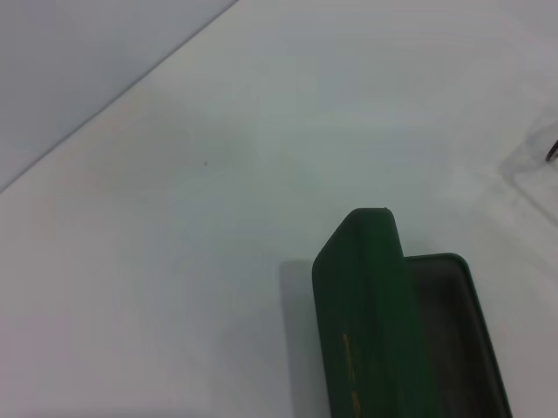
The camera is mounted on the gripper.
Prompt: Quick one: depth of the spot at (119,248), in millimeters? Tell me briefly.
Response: Around 291mm.

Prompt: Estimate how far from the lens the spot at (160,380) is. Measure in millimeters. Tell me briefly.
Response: Roughly 258mm from the viewpoint.

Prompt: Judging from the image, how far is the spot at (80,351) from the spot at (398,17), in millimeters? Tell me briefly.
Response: Approximately 291mm.

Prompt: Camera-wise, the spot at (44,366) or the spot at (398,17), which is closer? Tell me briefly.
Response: The spot at (44,366) sits closer.

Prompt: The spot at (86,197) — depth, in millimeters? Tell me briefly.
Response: Looks like 306mm.

